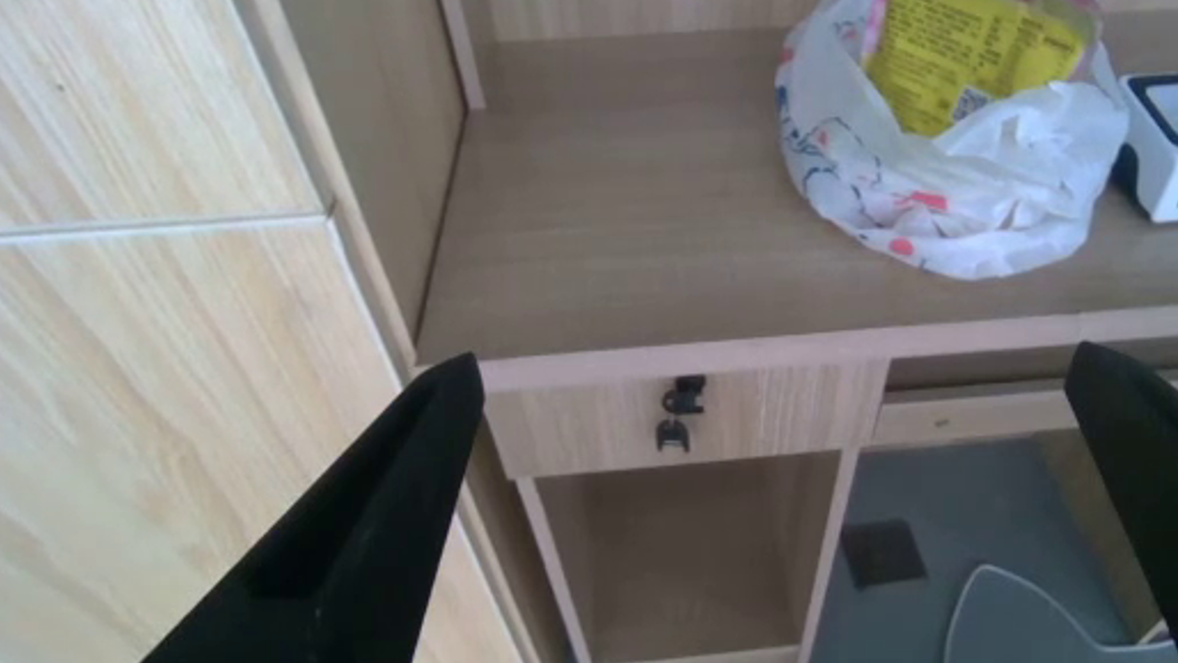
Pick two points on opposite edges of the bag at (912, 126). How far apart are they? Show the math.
True size: about 24.5 cm
Edges: (776, 85), (1102, 185)
Size in pixels = sqrt((1102 - 776)^2 + (185 - 85)^2) = 341 px
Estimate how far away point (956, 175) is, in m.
0.473
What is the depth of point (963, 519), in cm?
120.2
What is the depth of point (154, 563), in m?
0.594
